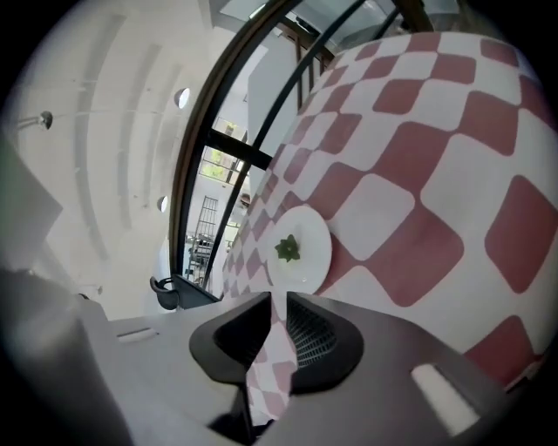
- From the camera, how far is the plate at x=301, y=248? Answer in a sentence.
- The distance from the camera to the plate at x=301, y=248 is 212 mm.
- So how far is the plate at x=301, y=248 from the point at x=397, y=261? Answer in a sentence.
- The segment joining the plate at x=301, y=248 and the point at x=397, y=261 has a length of 137 mm.
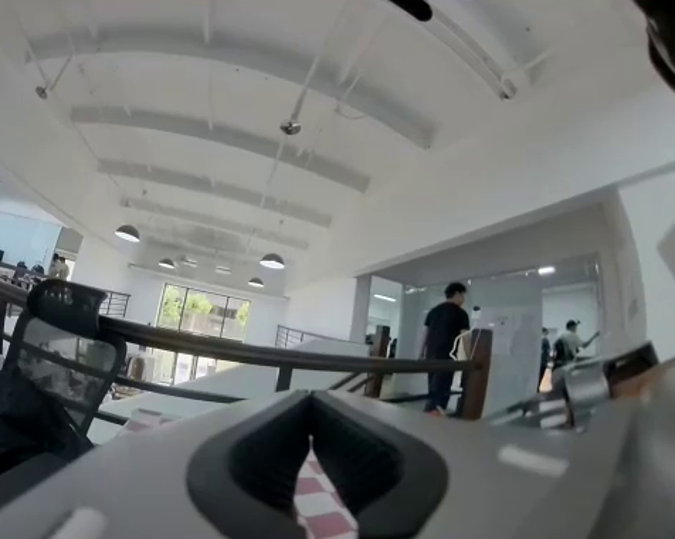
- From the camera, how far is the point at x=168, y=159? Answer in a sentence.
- The distance from the camera to the point at x=168, y=159 is 2918 mm.
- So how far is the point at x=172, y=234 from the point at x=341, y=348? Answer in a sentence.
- The segment joining the point at x=172, y=234 and the point at x=341, y=348 has a length of 5008 mm.
